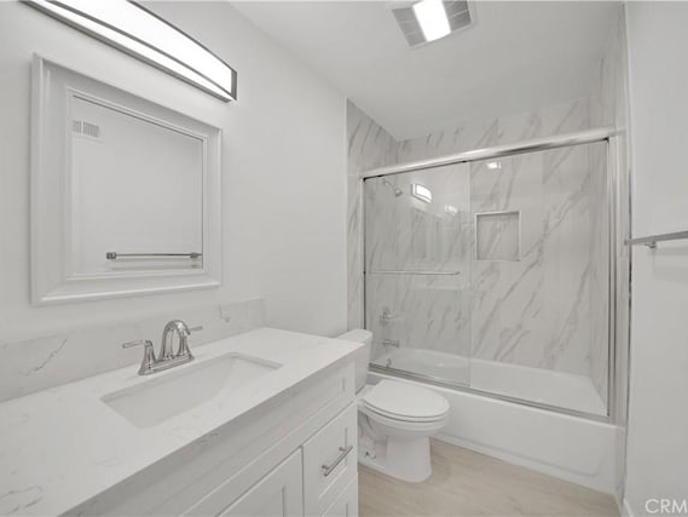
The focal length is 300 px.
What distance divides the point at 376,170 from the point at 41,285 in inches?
80.8

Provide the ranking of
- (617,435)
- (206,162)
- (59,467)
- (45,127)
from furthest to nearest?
(617,435)
(206,162)
(45,127)
(59,467)

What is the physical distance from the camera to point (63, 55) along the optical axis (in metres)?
0.86

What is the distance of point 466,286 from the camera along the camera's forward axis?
2.28 meters

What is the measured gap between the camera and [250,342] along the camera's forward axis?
4.04 ft

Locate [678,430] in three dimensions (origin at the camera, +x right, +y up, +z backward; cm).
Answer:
(96, -49, -88)

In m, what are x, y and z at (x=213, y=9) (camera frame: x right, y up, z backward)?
(-0.57, 1.09, -1.29)

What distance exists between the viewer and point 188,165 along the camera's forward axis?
119 centimetres

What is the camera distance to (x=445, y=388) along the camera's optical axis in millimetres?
2010

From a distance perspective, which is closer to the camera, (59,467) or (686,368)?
(59,467)

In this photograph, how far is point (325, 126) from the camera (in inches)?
79.0

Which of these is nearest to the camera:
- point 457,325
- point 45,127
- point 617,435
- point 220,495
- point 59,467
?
point 59,467

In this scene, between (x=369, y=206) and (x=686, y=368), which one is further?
(x=369, y=206)

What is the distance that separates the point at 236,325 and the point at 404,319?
4.90 feet

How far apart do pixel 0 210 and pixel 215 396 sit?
2.64 feet

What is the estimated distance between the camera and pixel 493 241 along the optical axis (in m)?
2.50

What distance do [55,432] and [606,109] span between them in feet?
8.85

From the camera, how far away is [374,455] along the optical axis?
1.77 m

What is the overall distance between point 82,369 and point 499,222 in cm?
269

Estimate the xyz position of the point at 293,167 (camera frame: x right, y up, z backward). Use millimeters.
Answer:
(-297, 524, -1718)

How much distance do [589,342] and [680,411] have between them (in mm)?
1582

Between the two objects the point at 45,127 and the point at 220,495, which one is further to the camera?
the point at 45,127

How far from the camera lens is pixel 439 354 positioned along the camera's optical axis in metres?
2.29
